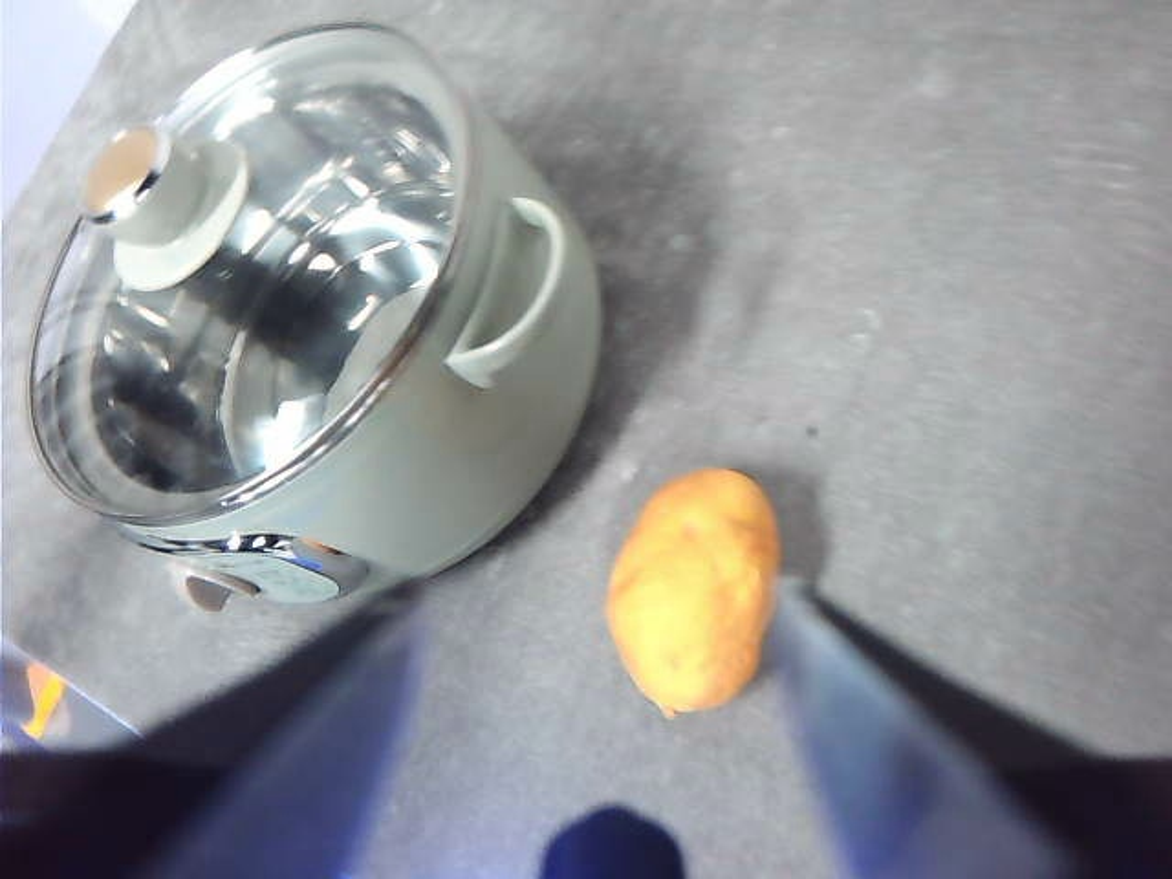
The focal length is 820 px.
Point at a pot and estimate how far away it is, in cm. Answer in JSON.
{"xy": [315, 348], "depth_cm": 46.7}
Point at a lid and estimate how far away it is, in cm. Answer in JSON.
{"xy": [259, 251], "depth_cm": 44.6}
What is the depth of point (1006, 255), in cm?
35.6
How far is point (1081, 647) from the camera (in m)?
0.295
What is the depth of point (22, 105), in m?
0.761
